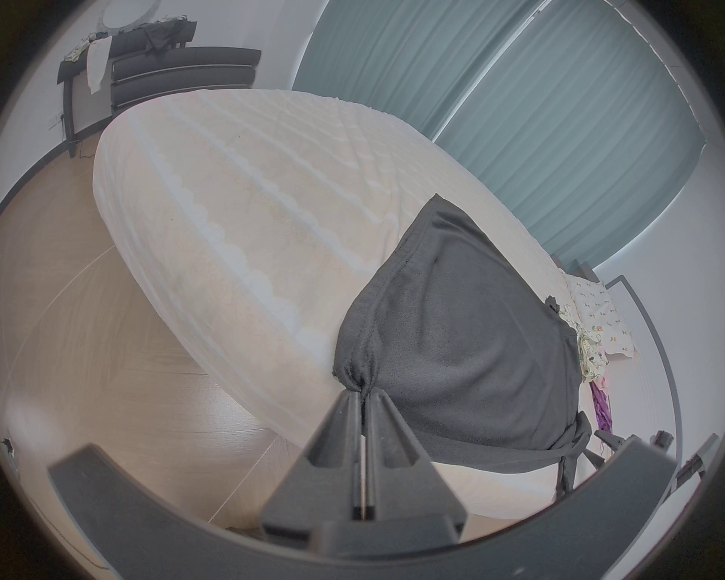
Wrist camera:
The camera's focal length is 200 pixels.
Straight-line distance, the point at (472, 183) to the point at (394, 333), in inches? Estimated: 38.0 inches.
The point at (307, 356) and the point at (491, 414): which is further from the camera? The point at (491, 414), it's more distant.
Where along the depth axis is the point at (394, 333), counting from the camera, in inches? Around 5.6 inches.
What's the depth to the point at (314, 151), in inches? 9.9 inches, roughly.
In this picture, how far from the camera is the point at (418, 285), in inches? About 7.1 inches from the camera.
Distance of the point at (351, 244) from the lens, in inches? About 7.1 inches.
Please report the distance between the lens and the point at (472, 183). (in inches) It's roughly 30.5 inches from the lens.
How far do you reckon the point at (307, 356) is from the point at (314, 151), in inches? Close to 11.2 inches.
